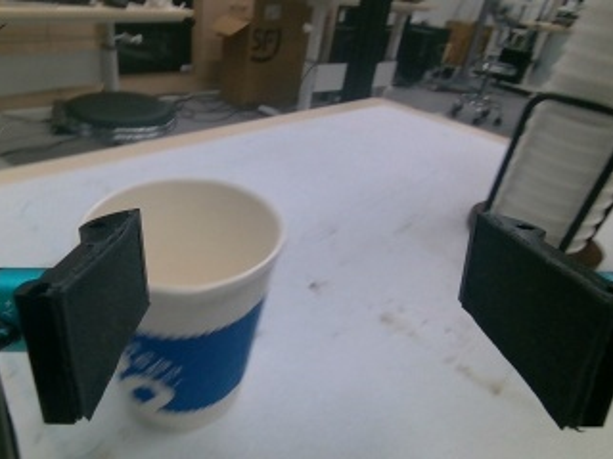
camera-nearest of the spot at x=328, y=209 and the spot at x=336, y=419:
The spot at x=336, y=419.
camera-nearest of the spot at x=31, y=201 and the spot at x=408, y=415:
The spot at x=408, y=415.
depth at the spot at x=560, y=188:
33.0 centimeters.
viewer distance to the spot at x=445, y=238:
37.0 centimeters.
